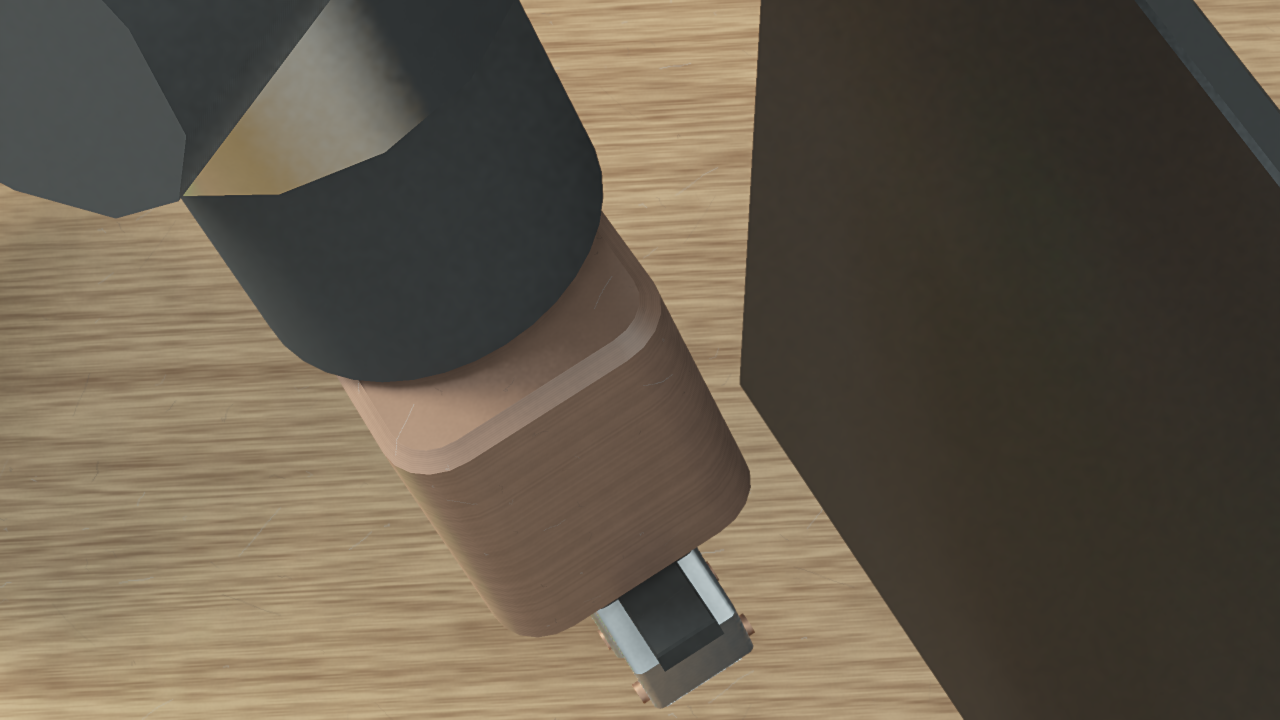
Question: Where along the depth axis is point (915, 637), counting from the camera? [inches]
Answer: 31.0 inches

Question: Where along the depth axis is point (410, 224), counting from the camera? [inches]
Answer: 20.3 inches

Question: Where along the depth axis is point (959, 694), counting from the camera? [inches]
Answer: 30.6 inches

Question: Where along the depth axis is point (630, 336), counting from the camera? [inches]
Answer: 21.3 inches

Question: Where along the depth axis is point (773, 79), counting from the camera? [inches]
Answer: 26.7 inches

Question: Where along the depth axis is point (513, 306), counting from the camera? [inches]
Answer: 21.2 inches

